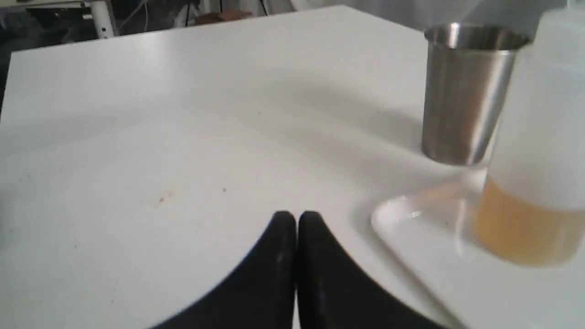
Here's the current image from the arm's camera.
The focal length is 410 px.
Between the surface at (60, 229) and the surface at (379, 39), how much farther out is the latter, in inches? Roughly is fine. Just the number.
18
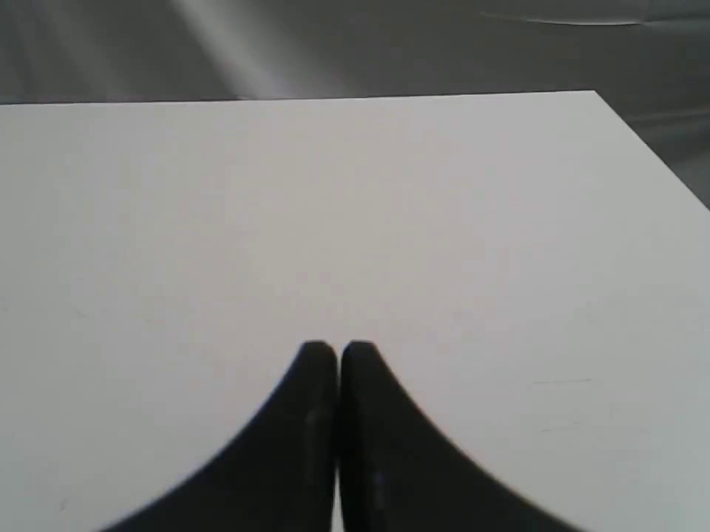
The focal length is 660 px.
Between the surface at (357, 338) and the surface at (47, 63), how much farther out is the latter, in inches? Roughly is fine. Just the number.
23
